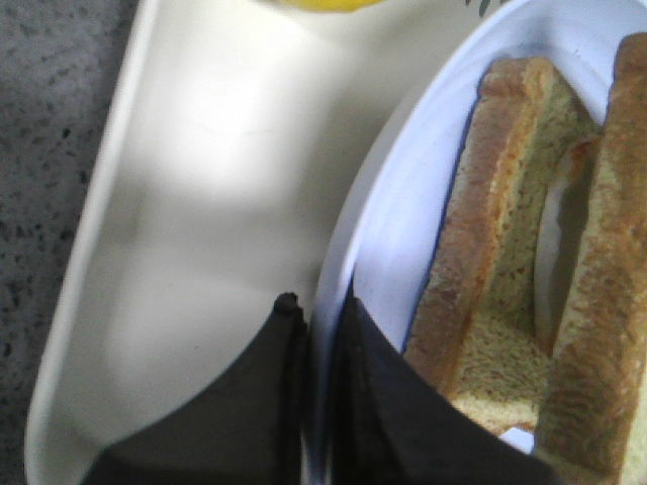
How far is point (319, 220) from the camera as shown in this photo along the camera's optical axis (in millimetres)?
162

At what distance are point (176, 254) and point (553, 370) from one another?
0.10m

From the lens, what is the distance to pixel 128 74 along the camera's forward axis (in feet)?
0.37

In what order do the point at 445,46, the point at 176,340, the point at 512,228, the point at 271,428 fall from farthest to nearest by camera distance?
the point at 445,46 > the point at 512,228 > the point at 176,340 > the point at 271,428

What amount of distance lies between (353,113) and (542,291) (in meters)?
0.09

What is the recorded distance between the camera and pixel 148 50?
121 mm

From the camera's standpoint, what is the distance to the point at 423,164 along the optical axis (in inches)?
5.96

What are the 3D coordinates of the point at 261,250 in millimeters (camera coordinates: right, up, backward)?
(-19, -9, -148)

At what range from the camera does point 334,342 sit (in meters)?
0.11

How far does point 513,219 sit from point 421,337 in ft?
0.15

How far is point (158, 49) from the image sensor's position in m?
0.12

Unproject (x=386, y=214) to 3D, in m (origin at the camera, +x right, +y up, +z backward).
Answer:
(0.018, 0.002, -0.144)

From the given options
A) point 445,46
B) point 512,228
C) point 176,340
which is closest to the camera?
point 176,340

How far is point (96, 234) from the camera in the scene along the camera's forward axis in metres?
0.12

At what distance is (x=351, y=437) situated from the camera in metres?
0.08

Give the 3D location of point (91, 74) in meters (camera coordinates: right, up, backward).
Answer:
(-0.054, 0.034, -0.116)

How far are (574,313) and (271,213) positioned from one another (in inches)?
3.40

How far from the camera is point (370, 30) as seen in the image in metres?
0.17

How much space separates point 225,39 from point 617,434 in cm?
13.8

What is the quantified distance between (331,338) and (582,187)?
3.93 inches

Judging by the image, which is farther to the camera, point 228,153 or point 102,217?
point 228,153

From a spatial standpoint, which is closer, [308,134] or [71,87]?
[71,87]
